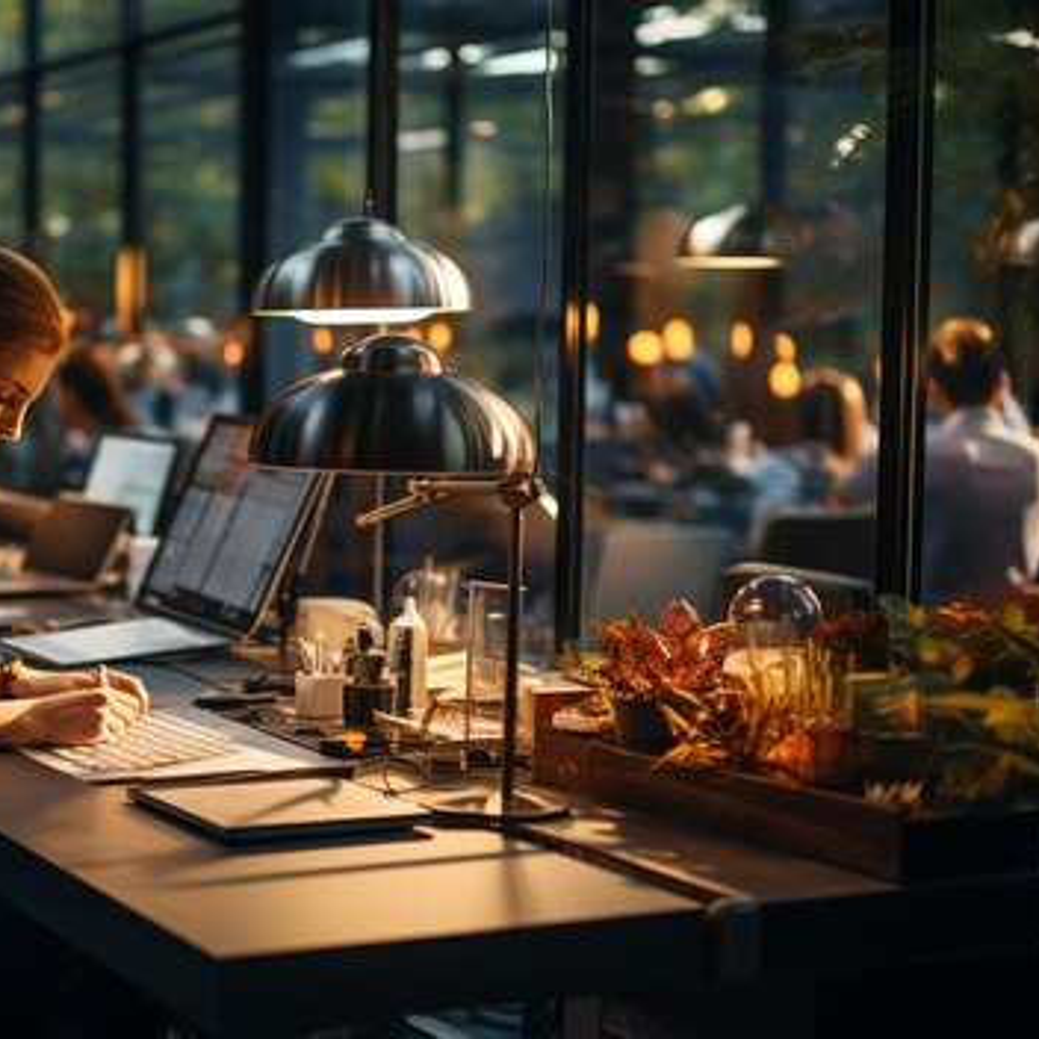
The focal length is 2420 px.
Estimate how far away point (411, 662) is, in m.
3.423
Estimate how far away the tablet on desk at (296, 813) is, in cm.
270.1
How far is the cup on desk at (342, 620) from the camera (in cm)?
393.2
